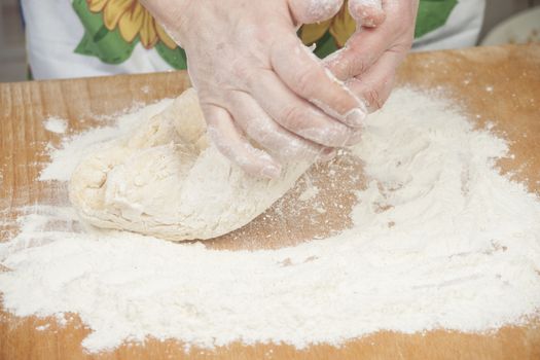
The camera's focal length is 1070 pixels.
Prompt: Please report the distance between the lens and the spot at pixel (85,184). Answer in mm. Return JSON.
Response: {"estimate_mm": 823}

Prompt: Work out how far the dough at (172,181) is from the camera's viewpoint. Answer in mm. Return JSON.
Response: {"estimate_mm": 816}

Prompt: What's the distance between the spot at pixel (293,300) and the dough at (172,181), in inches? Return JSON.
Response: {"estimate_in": 5.5}

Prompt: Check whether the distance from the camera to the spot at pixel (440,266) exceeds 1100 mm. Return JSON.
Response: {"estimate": false}

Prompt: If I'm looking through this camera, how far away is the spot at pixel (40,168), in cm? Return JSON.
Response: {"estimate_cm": 89.2}

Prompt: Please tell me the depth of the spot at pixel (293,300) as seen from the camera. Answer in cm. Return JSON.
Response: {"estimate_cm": 75.0}

